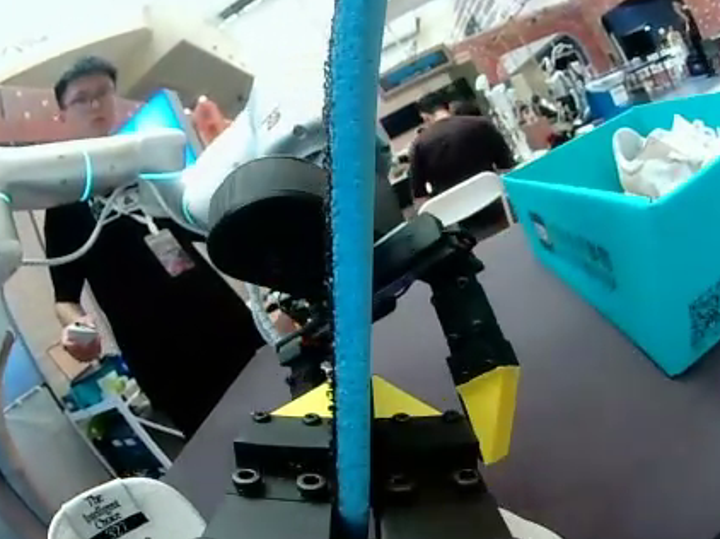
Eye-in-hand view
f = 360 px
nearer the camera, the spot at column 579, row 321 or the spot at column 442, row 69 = spot at column 579, row 321
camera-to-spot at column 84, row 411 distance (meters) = 1.607
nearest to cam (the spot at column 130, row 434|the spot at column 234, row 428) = spot at column 234, row 428
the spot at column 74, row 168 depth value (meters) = 0.446
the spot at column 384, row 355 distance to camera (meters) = 0.516
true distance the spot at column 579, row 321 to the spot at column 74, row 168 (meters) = 0.755
